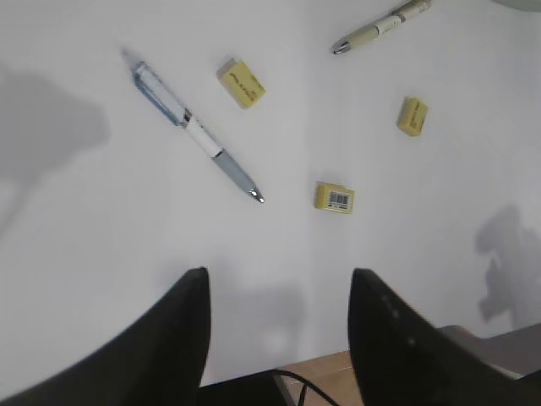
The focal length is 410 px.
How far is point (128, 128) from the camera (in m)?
0.287
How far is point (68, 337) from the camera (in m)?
0.268
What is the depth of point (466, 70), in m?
0.454
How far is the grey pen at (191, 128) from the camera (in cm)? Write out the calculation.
Actual size ≈ 14.1 cm
Endpoints: (123, 55), (256, 199)
Size in pixels = √((256 − 123)² + (199 − 55)²) = 196 px
Distance = focal length × actual size / size in pixels = 410 × 14.1 / 196 = 29.5 cm
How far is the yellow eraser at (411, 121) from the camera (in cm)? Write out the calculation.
Actual size ≈ 3.5 cm
Endpoints: (408, 134), (418, 99)
Size in pixels = √((418 − 408)² + (134 − 99)²) = 36 px
Distance = focal length × actual size / size in pixels = 410 × 3.5 / 36 = 39.9 cm
